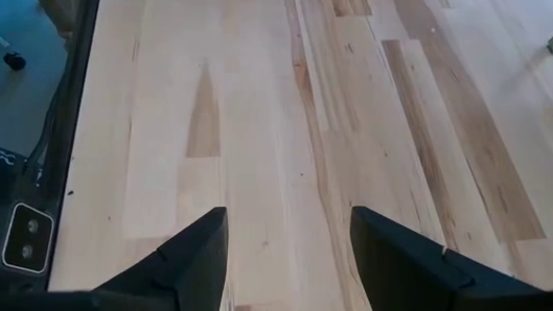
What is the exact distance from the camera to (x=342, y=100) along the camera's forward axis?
1.123 feet

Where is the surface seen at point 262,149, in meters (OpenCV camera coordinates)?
(-0.013, -0.005, 0.311)

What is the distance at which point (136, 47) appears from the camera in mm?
358

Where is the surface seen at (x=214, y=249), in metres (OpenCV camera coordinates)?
(-0.015, 0.023, 0.082)

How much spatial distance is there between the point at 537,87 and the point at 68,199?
1.555ft

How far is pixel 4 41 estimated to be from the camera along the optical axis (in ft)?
4.382

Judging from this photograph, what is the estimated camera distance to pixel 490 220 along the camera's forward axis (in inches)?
11.56

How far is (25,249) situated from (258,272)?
16.5cm

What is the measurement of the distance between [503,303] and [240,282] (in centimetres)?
22.9

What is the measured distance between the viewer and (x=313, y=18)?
1.293 feet

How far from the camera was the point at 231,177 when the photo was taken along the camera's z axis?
296mm

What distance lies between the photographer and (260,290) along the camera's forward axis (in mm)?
255

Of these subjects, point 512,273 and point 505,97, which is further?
point 505,97

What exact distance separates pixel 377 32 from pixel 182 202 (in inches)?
11.24

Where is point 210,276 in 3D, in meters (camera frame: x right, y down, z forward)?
(-0.016, 0.028, 0.078)

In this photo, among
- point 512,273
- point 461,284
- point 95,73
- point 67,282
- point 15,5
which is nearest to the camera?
point 461,284

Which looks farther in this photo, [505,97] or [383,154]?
[505,97]

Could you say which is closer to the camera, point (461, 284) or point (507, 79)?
point (461, 284)

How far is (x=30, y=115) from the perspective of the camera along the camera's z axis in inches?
48.71

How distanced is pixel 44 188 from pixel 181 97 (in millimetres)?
144

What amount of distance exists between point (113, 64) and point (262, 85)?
15.8 cm

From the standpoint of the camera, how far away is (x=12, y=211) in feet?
0.709

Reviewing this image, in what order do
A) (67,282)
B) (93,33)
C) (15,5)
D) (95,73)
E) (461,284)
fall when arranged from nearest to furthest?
1. (461,284)
2. (67,282)
3. (95,73)
4. (93,33)
5. (15,5)
